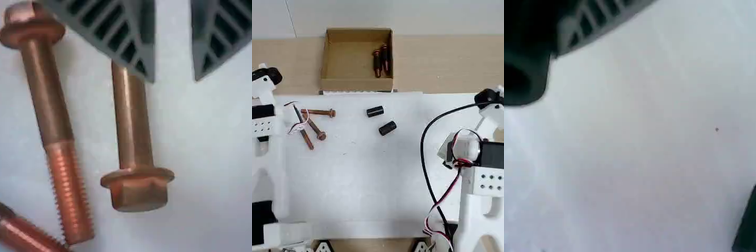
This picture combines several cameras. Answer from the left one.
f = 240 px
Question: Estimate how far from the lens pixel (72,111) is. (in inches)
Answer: 6.4 in

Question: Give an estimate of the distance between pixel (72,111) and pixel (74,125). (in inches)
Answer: 0.4 in

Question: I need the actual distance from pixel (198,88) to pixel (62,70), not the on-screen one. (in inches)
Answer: 3.7 in

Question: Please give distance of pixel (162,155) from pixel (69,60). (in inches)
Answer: 3.7 in

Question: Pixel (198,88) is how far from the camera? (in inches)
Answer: 6.7 in

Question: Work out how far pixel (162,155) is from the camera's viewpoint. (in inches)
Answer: 6.9 in

